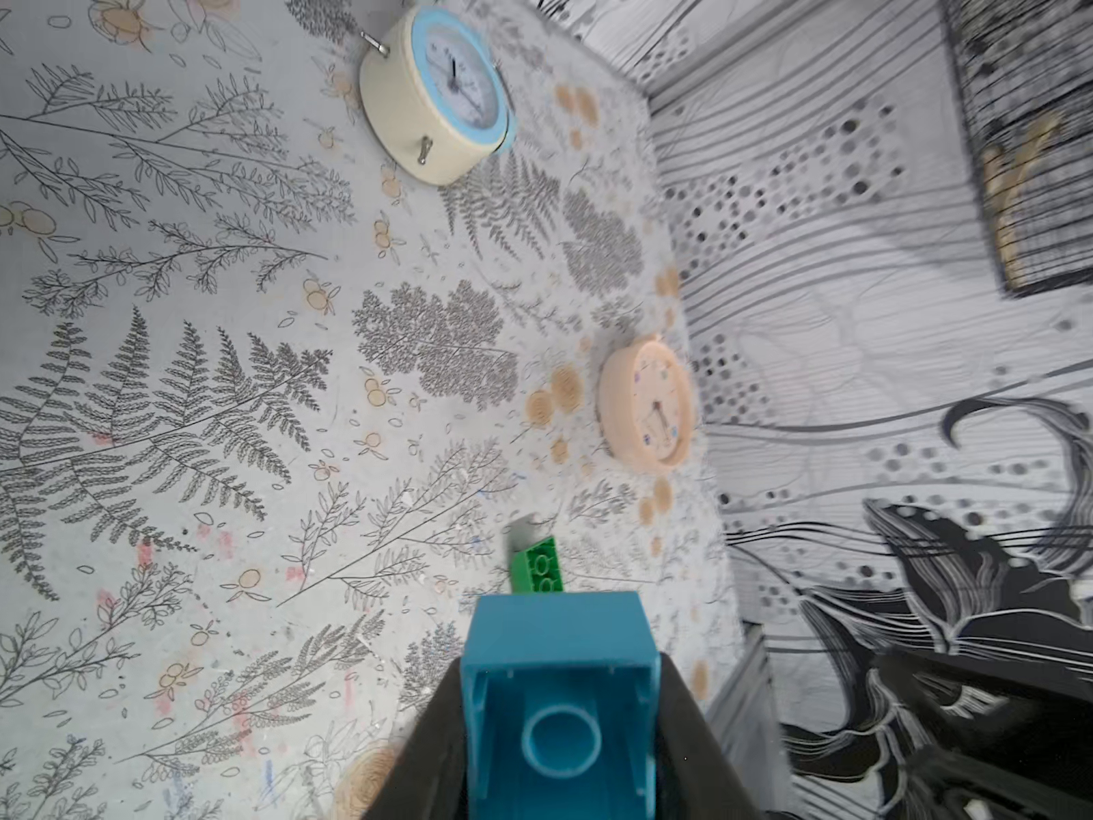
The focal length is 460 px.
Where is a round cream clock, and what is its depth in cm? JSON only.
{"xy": [434, 98], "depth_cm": 27.7}
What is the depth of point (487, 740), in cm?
7.7
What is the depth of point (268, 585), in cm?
22.7
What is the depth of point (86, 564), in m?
0.182
